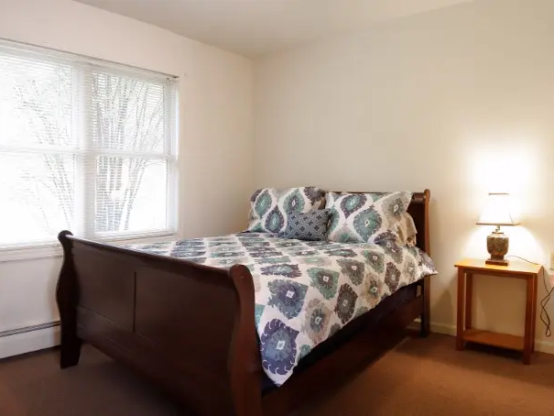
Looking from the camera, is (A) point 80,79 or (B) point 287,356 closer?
(B) point 287,356

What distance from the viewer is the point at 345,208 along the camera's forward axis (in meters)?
3.09

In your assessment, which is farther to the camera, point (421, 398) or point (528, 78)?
point (528, 78)

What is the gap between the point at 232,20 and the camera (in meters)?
3.35

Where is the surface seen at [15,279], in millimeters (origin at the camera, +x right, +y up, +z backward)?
(-1733, -475, -2708)

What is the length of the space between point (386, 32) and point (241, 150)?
5.68ft

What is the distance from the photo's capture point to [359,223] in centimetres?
294

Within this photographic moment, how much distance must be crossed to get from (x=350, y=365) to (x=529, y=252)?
5.38 feet

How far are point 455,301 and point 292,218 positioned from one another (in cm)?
137

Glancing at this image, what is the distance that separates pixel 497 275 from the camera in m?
2.70

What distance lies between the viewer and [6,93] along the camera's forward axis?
266 cm

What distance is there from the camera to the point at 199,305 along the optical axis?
1646mm

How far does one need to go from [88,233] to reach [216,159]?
1.39 metres

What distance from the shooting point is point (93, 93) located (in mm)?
3083

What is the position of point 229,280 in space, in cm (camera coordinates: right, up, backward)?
(-17, -25, -146)

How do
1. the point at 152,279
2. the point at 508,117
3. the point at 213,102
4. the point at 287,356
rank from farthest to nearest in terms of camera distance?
1. the point at 213,102
2. the point at 508,117
3. the point at 152,279
4. the point at 287,356

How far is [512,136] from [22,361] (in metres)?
3.55

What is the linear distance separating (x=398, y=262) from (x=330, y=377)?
1000mm

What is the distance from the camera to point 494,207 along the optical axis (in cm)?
280

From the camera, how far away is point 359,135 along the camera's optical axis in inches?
142

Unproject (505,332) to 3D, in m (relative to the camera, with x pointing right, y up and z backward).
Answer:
(1.59, -0.86, -2.97)

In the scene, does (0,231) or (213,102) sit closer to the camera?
(0,231)

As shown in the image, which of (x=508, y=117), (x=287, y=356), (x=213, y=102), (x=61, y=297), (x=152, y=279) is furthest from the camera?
(x=213, y=102)
